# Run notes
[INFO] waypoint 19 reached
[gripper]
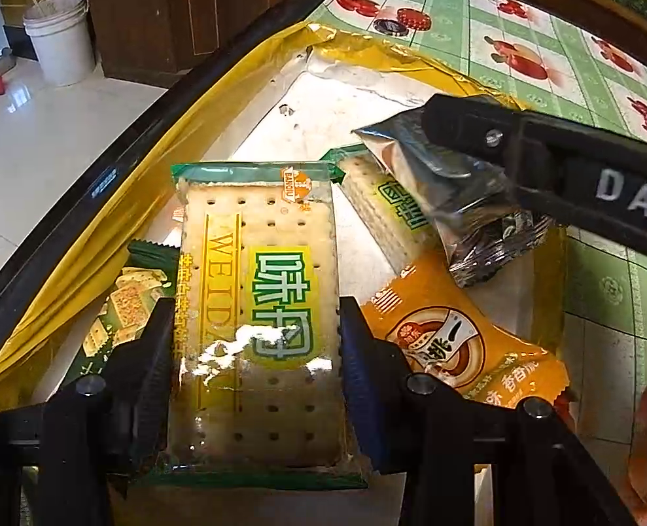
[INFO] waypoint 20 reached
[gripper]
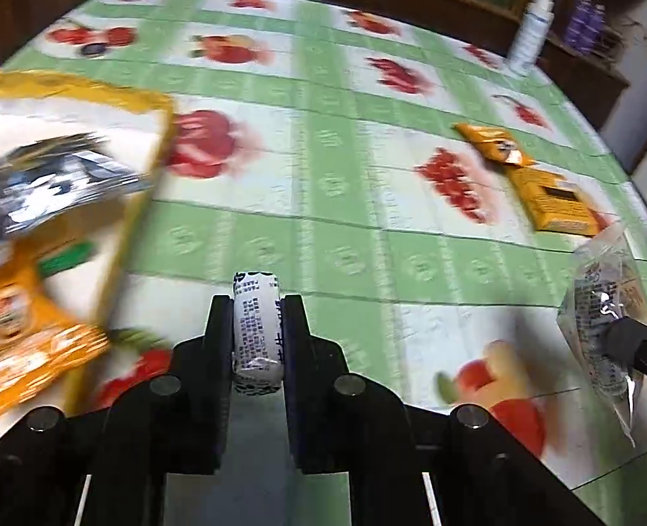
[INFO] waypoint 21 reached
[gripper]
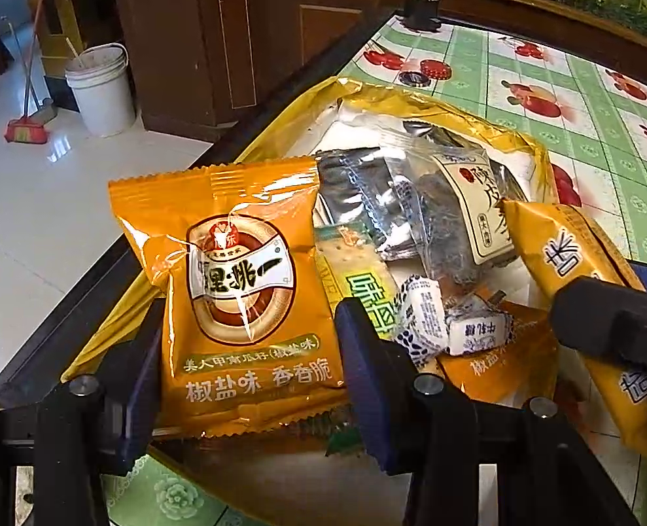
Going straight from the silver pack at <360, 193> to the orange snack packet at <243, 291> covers 0.133 meters.
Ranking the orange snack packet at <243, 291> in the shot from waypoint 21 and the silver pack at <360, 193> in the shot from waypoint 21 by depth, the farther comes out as the silver pack.
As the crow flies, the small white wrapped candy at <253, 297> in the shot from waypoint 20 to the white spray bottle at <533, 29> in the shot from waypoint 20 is 0.705 meters.
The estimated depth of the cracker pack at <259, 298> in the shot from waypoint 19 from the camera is 0.111 meters.
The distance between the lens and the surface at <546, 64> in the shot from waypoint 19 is 0.376 meters.
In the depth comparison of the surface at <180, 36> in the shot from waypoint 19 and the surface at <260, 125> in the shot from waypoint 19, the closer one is the surface at <260, 125> in the shot from waypoint 19.
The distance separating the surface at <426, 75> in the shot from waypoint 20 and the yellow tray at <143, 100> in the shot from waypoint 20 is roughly 0.373 meters.
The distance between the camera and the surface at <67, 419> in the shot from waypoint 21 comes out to 0.063 meters.
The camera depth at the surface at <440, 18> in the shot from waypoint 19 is 0.398 meters.
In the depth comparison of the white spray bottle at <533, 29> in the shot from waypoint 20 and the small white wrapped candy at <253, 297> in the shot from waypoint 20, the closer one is the small white wrapped candy.
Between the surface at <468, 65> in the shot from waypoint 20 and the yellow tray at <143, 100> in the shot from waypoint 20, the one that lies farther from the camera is the surface at <468, 65> in the shot from waypoint 20.
